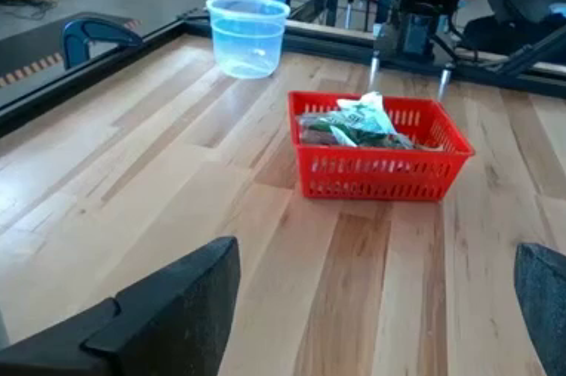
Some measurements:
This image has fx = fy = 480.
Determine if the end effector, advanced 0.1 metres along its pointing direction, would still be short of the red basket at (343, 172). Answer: yes
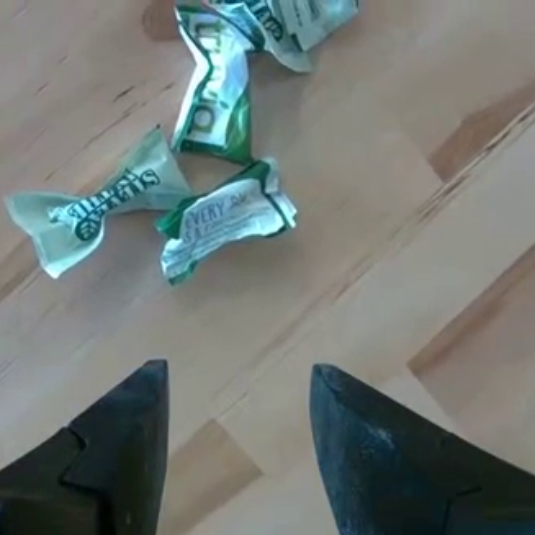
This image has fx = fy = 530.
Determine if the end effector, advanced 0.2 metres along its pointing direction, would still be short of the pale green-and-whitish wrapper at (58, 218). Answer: no
